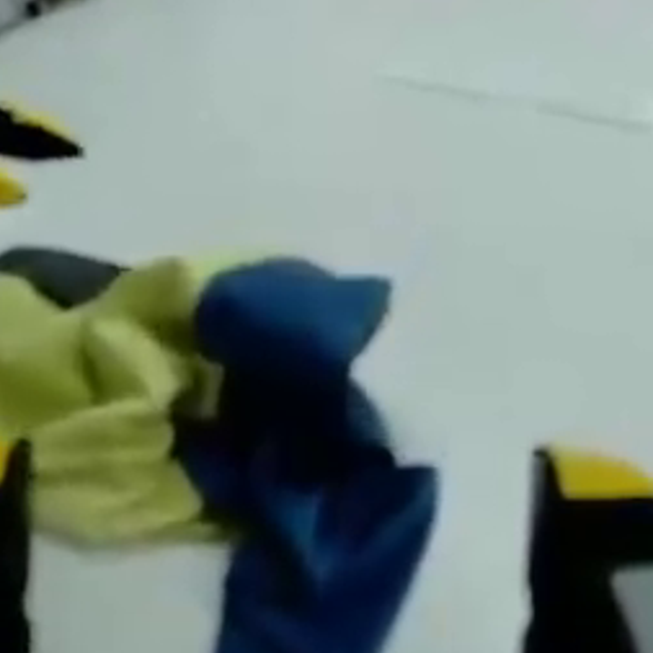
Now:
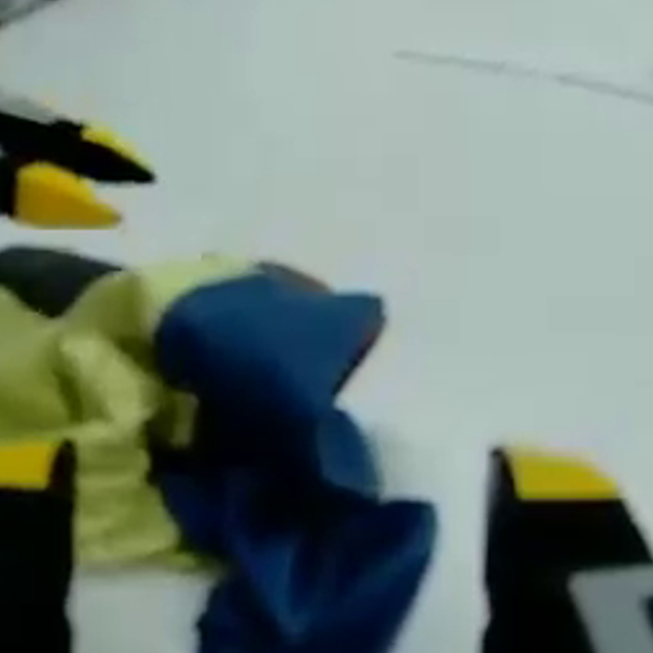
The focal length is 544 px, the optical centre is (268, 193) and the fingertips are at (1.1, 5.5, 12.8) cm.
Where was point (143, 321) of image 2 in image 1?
[179, 301]
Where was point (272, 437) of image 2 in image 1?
[300, 400]
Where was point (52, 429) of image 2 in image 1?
[71, 411]
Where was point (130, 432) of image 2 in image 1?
[160, 405]
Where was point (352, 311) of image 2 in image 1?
[369, 290]
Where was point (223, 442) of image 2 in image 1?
[249, 411]
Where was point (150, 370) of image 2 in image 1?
[180, 348]
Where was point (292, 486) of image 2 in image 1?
[318, 445]
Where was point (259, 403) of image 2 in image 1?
[289, 370]
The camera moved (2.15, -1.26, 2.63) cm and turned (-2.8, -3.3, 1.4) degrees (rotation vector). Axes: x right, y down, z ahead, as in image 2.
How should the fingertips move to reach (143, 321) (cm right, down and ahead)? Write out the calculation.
Match in image 1: (179, 301)
Lens distortion: small
With the camera's turn undone = (179, 301) rotated by (2.8, 3.3, -1.4) degrees = (214, 275)
Parallax in x = 214 - 143 = 71 px
Pixels from centre = 214 - 268 = -54 px
Depth = (focal length * move right - pixels from centre * move ahead) / parallax = (544 * 2.15 - (-54) * 2.63) / 71 = (1169.6 - (-142.02)) / 71 = 1311.62 / 71 = 18.5 cm
Right of the camera: about -4.4 cm
Down from the camera: about 4.5 cm
From the fingertips = (right, down, depth) - fingertips = (-4.4, 4.5, 18.5) - (1.1, 5.5, 12.8) = (-5.5, -1.0, 5.7) cm
Would closing now pinch that exact spot? no
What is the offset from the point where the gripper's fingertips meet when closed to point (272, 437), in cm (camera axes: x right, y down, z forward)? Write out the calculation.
Match in image 1: (300, 400)
Lens distortion: too large to triangulate
Estimated depth: about 14.5 cm
Right of the camera: about 0.1 cm
Down from the camera: about 7.0 cm
From the fingertips = (right, down, depth) - fingertips = (0.1, 7.0, 14.5) - (1.1, 5.5, 12.8) = (-1.0, 1.5, 1.7) cm
Would closing now pinch that exact spot? no
